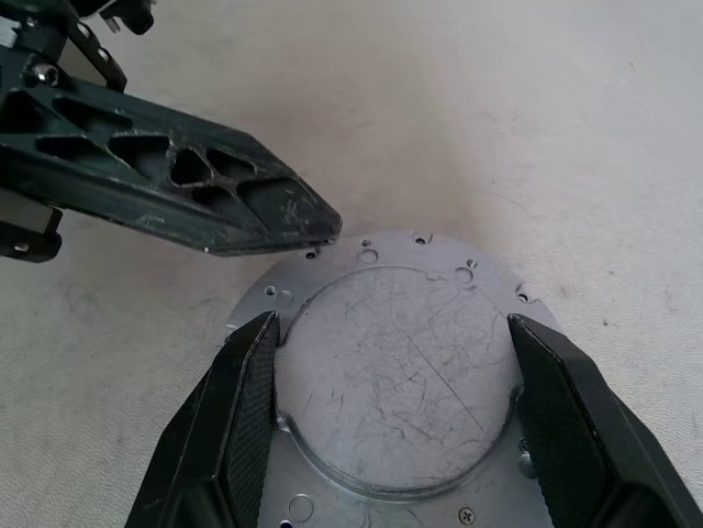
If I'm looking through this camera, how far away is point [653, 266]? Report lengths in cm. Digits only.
16
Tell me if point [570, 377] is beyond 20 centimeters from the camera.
no
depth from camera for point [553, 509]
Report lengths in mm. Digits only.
77
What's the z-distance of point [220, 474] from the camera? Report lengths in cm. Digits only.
6
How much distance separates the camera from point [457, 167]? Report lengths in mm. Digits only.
186
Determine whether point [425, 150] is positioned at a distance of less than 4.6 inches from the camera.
no
